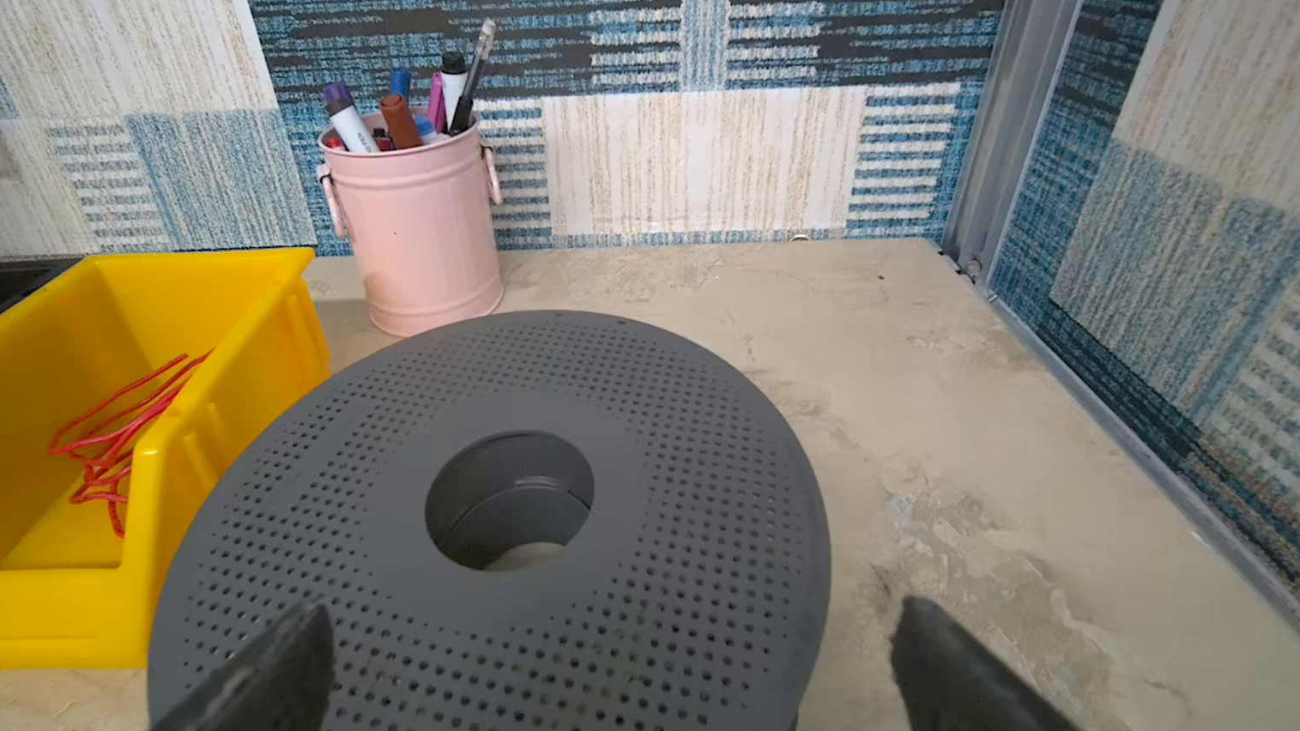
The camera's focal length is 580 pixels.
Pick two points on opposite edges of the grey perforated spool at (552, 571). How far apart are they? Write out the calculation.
True size ~ 20.0 cm
Edge pixels: (171, 567), (828, 575)
Apparent size = sqrt((828 - 171)**2 + (575 - 567)**2) = 657 px
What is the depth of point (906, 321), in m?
0.377
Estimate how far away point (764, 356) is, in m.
0.354
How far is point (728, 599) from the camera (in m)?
0.168
